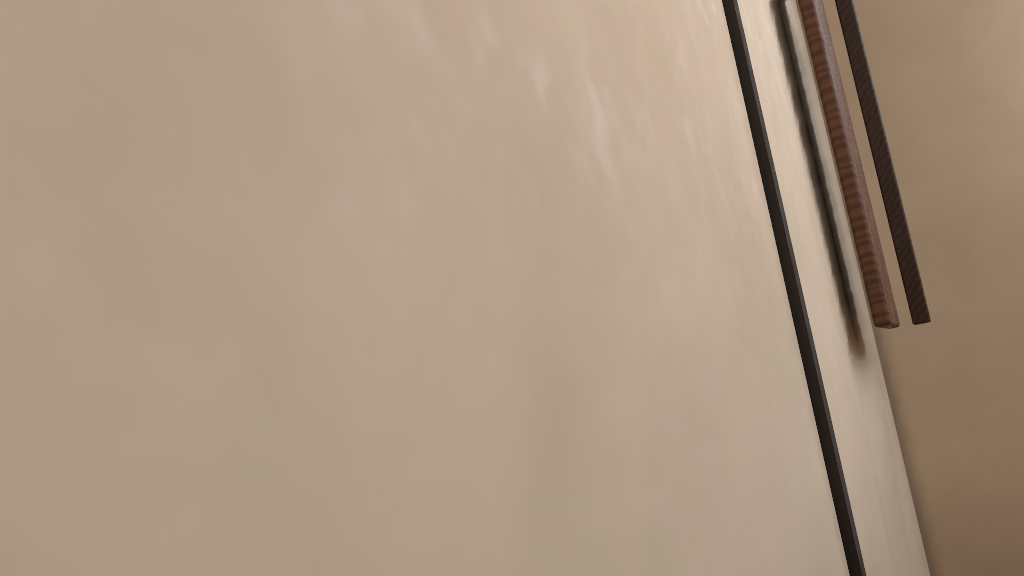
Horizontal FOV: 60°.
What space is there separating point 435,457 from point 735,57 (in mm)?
1034

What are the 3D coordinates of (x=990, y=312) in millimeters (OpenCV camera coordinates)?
(1247, 64, 2318)

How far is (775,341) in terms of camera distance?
3.351 ft

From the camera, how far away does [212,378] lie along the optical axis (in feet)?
0.775

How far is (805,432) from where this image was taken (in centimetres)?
106.9

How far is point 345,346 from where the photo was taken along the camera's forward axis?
291 mm

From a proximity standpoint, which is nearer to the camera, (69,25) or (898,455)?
(69,25)

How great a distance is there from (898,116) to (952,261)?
422 mm

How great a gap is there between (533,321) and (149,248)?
0.751 ft

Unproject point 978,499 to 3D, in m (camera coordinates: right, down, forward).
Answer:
(1.211, 0.549, 2.310)

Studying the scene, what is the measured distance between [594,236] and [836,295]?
1361mm

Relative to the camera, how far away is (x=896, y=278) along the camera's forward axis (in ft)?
7.943

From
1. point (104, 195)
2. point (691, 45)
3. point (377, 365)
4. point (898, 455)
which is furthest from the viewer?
point (898, 455)

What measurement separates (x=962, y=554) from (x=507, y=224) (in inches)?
92.26

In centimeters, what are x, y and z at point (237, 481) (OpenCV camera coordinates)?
(-7.3, 5.1, 23.6)

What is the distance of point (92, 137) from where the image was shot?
218 mm

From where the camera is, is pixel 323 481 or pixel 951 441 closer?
pixel 323 481

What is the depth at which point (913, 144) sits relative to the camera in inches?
95.22

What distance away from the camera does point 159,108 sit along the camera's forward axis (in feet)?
0.789

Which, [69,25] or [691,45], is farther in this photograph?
[691,45]

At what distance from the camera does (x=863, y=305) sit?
2.336 metres

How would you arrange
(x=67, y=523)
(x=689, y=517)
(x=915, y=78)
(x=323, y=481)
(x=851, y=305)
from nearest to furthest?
(x=67, y=523), (x=323, y=481), (x=689, y=517), (x=851, y=305), (x=915, y=78)

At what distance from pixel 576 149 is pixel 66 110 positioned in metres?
0.363
